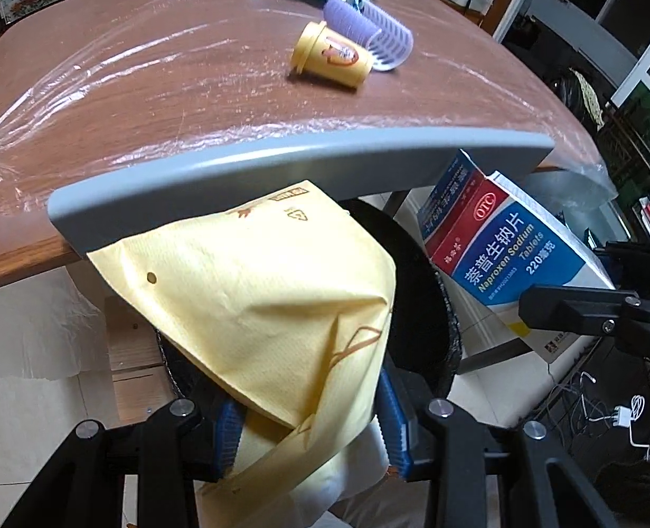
From the camera, how far is the point at (357, 357)? Give it in millimetres.
Answer: 78 millimetres
Which has more distance from the camera: the black bin at (423, 305) or the tabletop at (111, 99)?
Answer: The black bin
State how much farther from the camera the point at (321, 32) is than the yellow paper bag at (260, 305). Give it in millimetres.
Answer: 69 millimetres
Kindly provide the distance between the point at (267, 215) and the black bin at (423, 305). Give it in millimetres.
Answer: 209 millimetres
the depth at the point at (567, 251)? Give it in millimetres.
Answer: 102 millimetres
Give me the depth of the point at (274, 233). Give it in millimetres.
Answer: 89 millimetres
Along the viewing direction, how far away is the point at (153, 243)? Give it in millimetres.
Answer: 78 millimetres
How far is it from the tabletop at (111, 99) over to the point at (187, 337)? Give it in millimetres.
Answer: 145 millimetres
